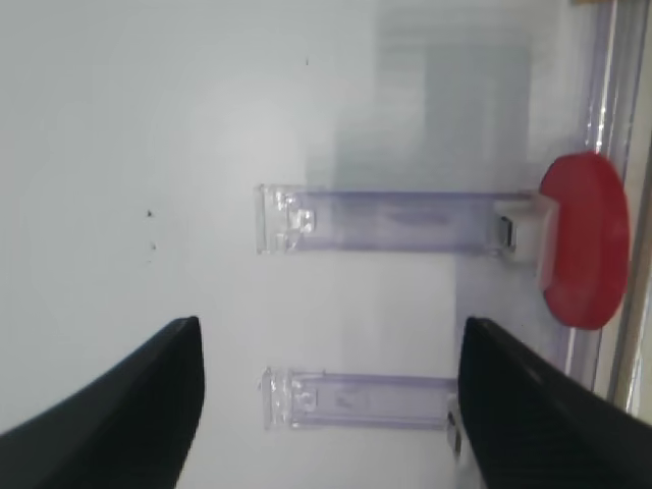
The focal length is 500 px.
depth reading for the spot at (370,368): 30 centimeters
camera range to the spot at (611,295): 19 centimeters
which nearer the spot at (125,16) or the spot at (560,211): the spot at (560,211)
